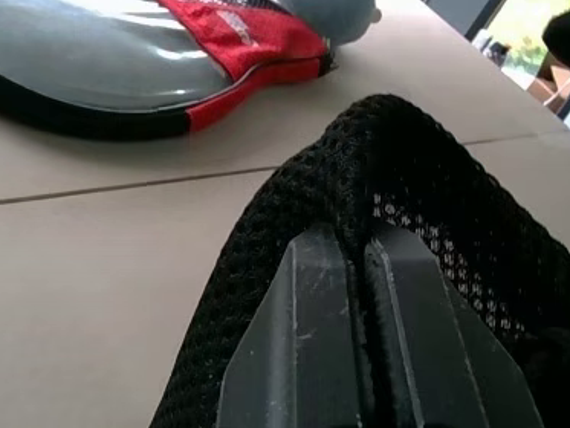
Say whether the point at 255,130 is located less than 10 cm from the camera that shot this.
No
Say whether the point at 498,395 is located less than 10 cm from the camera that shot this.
Yes
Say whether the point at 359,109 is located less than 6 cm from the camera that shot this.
No
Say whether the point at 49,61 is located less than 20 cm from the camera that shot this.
No
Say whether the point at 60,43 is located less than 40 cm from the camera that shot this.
Yes
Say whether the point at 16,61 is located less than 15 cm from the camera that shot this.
No
